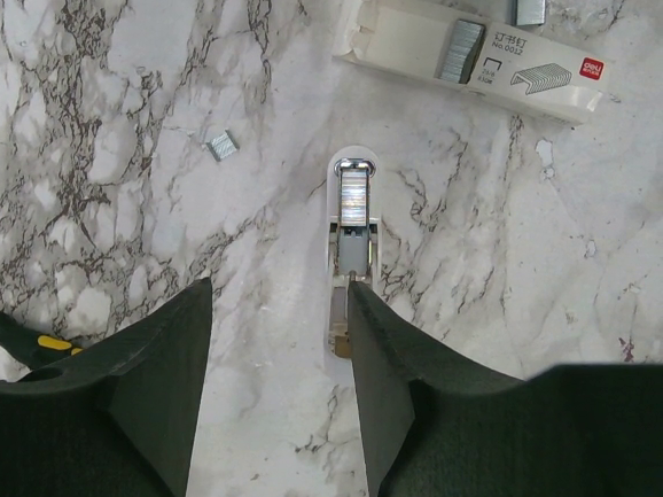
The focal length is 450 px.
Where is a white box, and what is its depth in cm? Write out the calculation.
Position in the image: (529, 74)
Edge pixels: (340, 16), (602, 95)
Size in pixels = √((602 - 340)² + (95 - 16)²) = 274 px
Actual size ≈ 11.9 cm
Depth = focal length · actual size / size in pixels = 450 · 11.9 / 274 = 19.5 cm
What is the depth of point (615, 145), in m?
0.213
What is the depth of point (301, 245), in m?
0.240
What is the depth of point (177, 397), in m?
0.106
